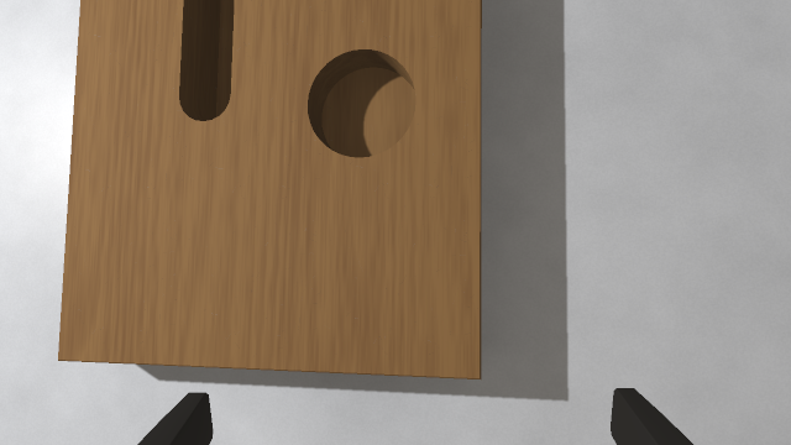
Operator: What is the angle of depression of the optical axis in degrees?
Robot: 80 degrees
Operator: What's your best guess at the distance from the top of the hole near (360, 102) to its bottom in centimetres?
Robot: 1.7 cm
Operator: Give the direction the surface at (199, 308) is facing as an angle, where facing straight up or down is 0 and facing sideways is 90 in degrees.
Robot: 0 degrees
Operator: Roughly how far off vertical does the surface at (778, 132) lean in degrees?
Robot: 90 degrees
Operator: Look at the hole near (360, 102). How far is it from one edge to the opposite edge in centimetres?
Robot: 3.8 cm
